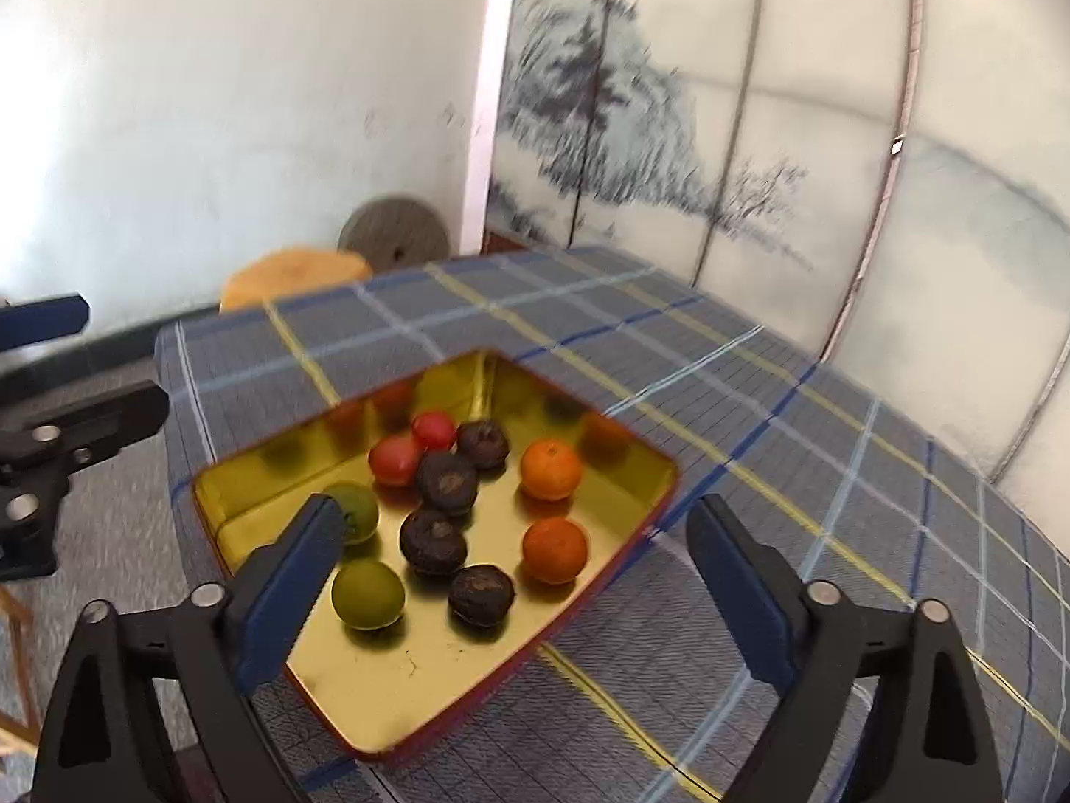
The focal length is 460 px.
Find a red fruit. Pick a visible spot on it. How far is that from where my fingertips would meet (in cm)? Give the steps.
Where the fingertips would meet: at (518, 499), depth ≈ 12.9 cm
Red fruit: at (397, 455), depth ≈ 26.9 cm
Ahead = object depth − fingertip depth = 26.9 − 12.9 = 14.0 cm
Right of the fingertips ≈ -7.3 cm
Down from the fingertips ≈ 1.4 cm
Straight-line distance = √(ahead² + right² + down²) = √(14.0² + (-7.3)² + 1.4²) = 15.9 cm
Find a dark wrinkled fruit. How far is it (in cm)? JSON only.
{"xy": [433, 545], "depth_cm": 22.2}
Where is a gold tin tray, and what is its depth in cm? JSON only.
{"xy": [388, 688], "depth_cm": 17.2}
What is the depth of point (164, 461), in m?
0.956
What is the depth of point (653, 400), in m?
0.404
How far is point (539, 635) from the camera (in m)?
0.168
